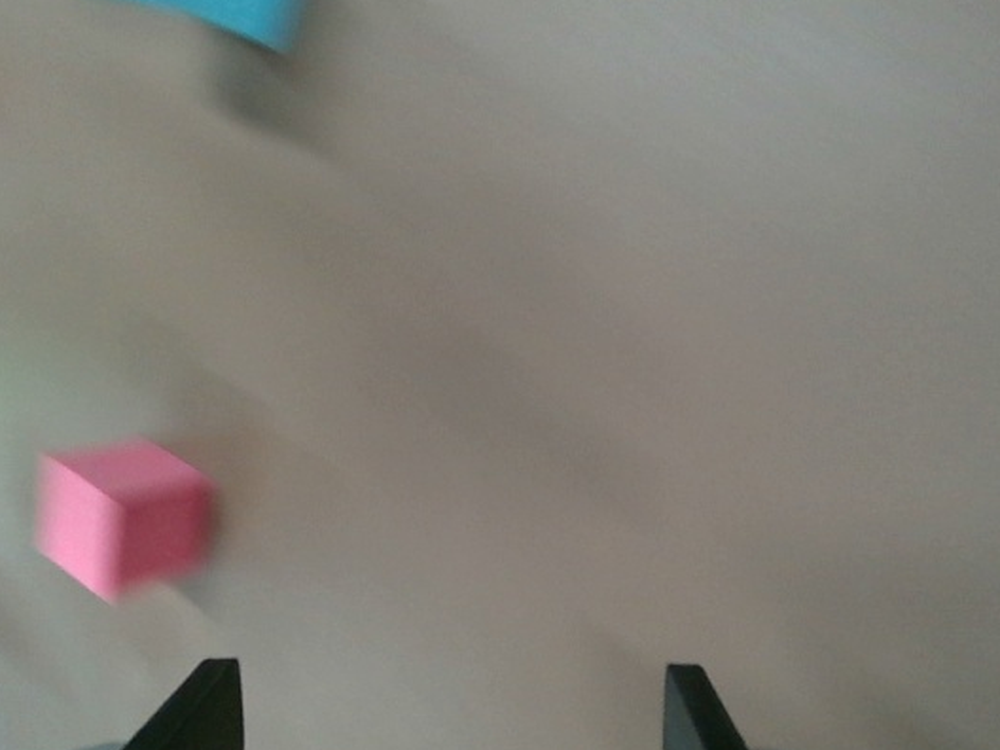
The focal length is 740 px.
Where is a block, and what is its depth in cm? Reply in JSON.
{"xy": [127, 506], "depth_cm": 37.6}
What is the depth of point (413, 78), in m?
0.31
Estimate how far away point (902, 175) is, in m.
0.23
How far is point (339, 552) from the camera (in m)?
0.37
